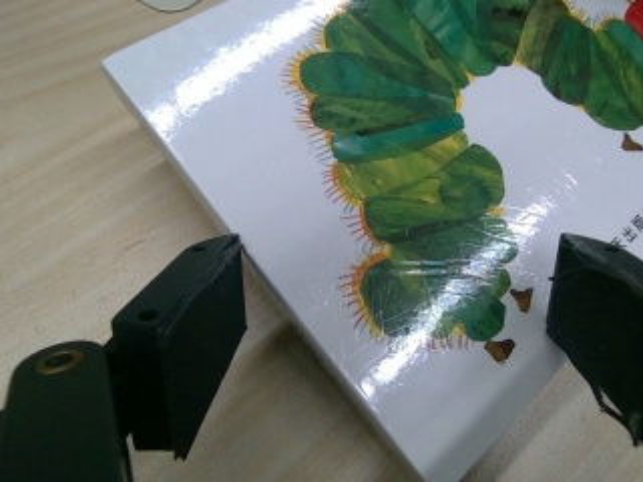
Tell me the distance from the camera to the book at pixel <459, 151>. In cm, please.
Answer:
10.0
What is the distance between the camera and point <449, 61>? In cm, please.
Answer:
12.0
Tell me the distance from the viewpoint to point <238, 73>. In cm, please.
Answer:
10.4
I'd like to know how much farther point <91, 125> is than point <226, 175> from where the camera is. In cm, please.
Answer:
5.3
